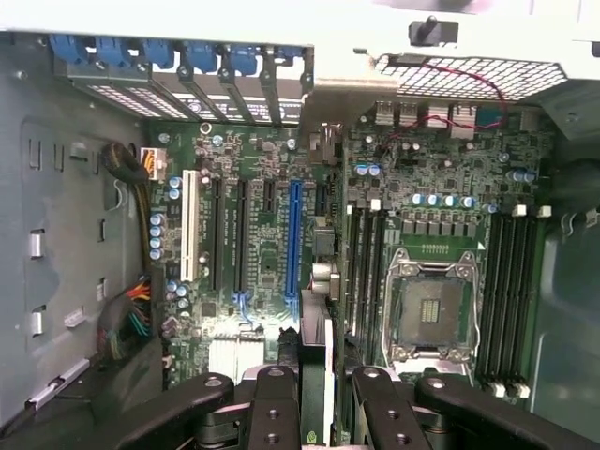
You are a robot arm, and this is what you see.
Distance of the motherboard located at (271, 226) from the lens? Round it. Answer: 12 in.
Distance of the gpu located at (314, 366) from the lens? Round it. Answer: 5 in.
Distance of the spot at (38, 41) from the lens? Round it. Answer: 7 in.
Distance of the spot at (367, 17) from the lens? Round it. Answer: 5 in.
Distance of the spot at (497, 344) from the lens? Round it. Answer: 12 in.
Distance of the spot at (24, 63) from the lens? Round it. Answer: 6 in.
